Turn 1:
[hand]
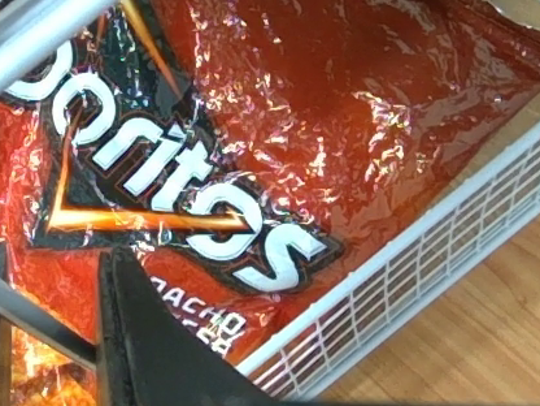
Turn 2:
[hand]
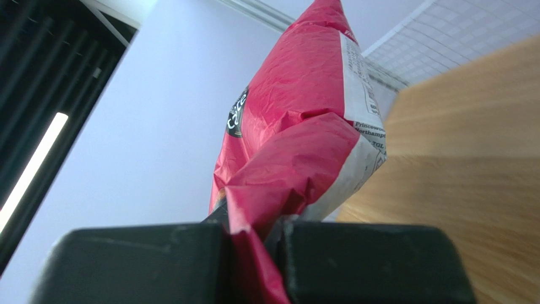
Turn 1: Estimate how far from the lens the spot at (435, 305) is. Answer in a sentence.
Seen from the camera, the spot at (435, 305) lies at a depth of 30.8 centimeters.

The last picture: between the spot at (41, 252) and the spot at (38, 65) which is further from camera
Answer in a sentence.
Between the spot at (41, 252) and the spot at (38, 65), the more distant from the lens is the spot at (38, 65).

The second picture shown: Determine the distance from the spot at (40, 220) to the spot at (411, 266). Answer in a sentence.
Taking depth into account, the spot at (40, 220) and the spot at (411, 266) are 77.7 centimeters apart.

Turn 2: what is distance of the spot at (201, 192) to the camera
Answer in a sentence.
The spot at (201, 192) appears at a camera distance of 62.3 centimeters.

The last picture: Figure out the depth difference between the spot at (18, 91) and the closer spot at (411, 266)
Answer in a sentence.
The camera's distance to the spot at (18, 91) is greater than its distance to the spot at (411, 266) by 164.9 centimeters.

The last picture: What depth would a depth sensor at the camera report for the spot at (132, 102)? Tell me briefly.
The depth of the spot at (132, 102) is 63.1 centimeters.

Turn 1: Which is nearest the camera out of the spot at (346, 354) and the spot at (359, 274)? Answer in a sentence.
Weighing the spot at (346, 354) against the spot at (359, 274) for camera distance, the nearer is the spot at (359, 274).

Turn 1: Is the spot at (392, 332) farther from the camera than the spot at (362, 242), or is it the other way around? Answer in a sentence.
From the camera's viewpoint, the farther of the spot at (392, 332) and the spot at (362, 242) is the spot at (392, 332).

